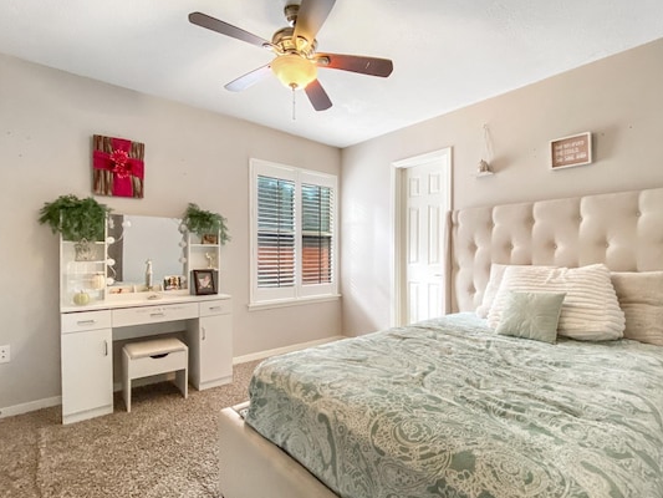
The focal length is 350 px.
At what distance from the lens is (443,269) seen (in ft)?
10.3

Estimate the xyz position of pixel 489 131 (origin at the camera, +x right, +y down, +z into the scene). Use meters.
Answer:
(1.37, -1.01, 2.99)

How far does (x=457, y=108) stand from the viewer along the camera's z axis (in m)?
3.23

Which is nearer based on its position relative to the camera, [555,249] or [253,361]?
[555,249]

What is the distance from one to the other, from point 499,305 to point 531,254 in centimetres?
66

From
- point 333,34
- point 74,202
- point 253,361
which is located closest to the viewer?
point 333,34

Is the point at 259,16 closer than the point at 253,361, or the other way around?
the point at 259,16

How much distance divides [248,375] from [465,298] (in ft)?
7.01

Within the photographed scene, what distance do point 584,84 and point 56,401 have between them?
4571 mm

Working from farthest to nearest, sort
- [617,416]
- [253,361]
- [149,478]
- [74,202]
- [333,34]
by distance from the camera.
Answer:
[253,361] > [74,202] > [333,34] > [149,478] > [617,416]

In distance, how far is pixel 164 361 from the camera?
107 inches

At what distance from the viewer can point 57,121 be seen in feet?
9.15

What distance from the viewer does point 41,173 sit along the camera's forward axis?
272cm

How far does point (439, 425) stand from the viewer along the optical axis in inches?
35.8

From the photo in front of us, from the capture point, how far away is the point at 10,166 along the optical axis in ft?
8.55

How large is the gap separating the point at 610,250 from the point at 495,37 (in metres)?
1.55

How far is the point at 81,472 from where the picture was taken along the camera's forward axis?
6.07 ft

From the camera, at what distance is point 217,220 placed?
130 inches

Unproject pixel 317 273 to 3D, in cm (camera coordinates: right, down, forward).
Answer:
(-16, 31, 430)

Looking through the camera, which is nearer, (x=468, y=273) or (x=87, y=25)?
(x=87, y=25)

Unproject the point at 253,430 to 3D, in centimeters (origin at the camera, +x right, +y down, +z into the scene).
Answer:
(-33, 77, 145)

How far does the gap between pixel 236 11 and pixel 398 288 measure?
9.22ft

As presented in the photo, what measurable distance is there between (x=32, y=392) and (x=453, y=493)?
124 inches
